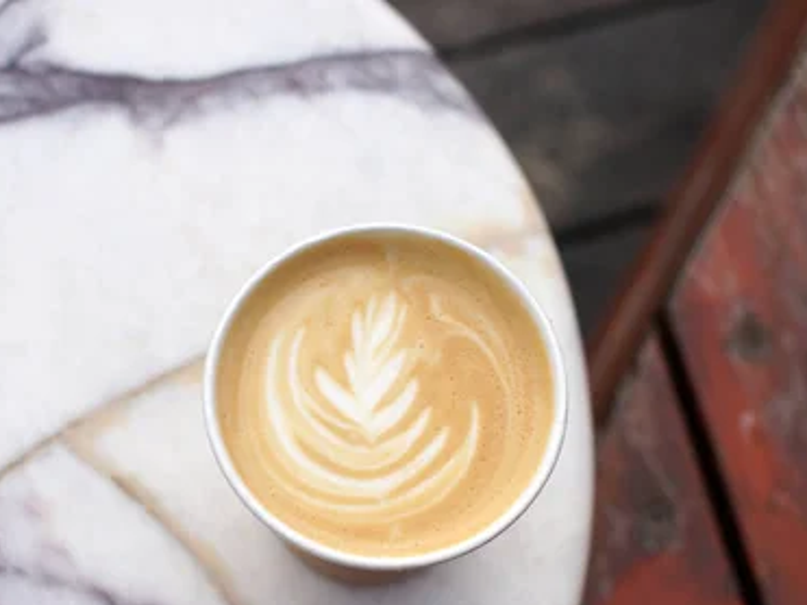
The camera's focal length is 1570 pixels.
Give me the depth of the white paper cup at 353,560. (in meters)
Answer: 0.368m
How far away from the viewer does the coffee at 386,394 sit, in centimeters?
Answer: 39.3cm
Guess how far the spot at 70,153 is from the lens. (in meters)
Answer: 0.434m
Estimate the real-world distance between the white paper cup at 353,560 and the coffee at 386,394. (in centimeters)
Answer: 4.8cm
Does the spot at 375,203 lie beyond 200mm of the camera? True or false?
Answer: true
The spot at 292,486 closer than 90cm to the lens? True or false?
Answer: true
